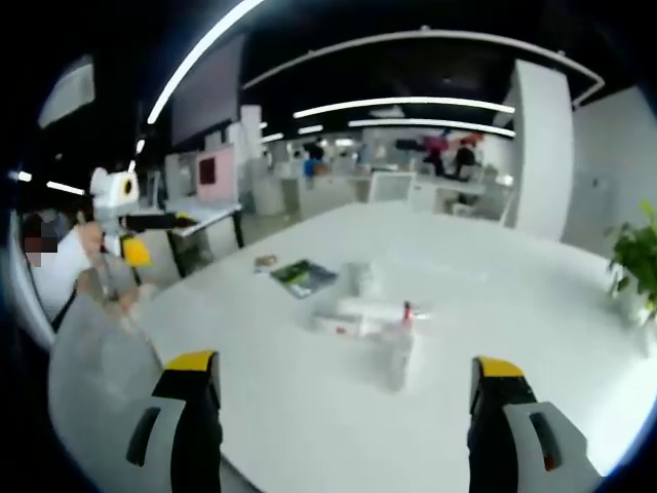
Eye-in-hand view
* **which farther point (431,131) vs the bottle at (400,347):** point (431,131)
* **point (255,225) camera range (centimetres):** 336.9
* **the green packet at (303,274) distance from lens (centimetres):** 53.4
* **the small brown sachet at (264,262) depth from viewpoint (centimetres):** 60.3
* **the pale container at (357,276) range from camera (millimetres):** 499
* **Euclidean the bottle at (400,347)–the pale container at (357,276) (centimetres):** 23.1
